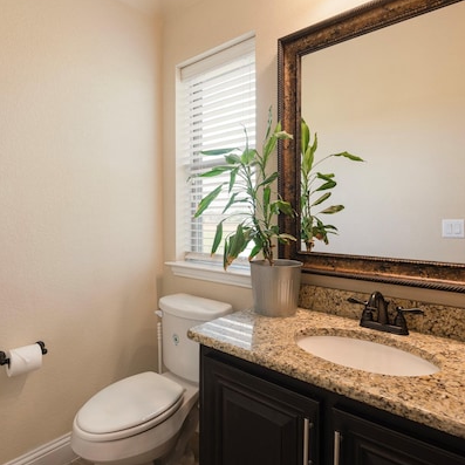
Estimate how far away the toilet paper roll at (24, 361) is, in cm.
147.1
